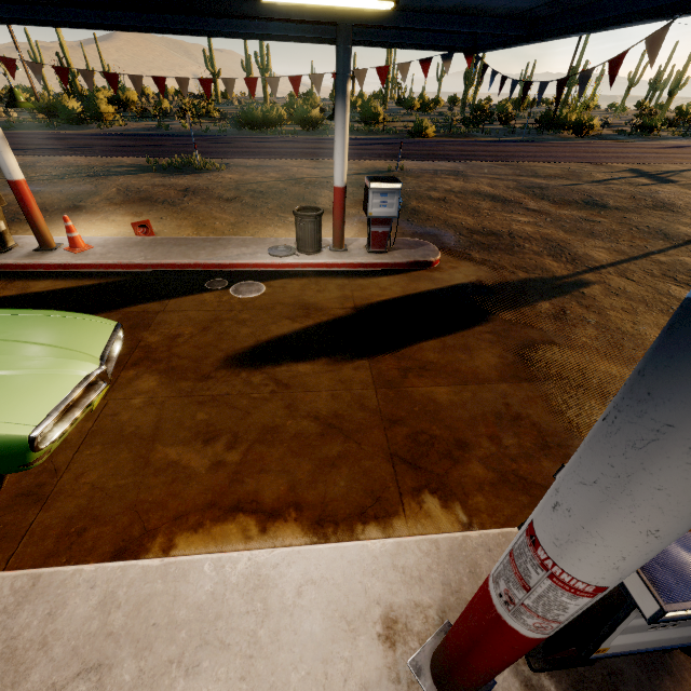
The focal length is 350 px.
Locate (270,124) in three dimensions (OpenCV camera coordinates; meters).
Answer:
(-5.37, -15.79, 24.70)

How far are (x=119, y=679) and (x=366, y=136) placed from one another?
28.3m

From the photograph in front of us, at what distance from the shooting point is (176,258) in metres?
7.32

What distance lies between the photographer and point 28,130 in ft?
74.1

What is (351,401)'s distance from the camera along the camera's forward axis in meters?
4.53

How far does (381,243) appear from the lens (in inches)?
311

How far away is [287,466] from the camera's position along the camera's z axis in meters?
3.68

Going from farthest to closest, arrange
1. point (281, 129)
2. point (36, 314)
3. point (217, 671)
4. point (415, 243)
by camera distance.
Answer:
point (281, 129) > point (415, 243) > point (36, 314) > point (217, 671)

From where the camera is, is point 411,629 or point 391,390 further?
point 391,390

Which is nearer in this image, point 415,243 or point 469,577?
point 469,577

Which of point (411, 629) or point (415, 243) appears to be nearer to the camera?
point (411, 629)

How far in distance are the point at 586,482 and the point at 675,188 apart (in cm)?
1936

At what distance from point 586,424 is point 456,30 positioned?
22.0 feet

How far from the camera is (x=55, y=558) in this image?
9.48 ft

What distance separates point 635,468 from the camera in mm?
792

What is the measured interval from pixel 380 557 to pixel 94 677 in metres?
2.01

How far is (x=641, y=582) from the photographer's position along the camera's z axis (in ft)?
4.52

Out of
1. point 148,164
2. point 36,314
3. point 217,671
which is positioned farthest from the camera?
point 148,164

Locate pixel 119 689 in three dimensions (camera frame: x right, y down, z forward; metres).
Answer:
(-1.41, 2.14, 2.15)

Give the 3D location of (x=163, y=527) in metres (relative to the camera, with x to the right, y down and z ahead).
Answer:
(-1.65, 1.65, 3.13)

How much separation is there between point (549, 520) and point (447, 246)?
8.87m

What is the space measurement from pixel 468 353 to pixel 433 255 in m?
3.46

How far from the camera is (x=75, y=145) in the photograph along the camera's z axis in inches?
701
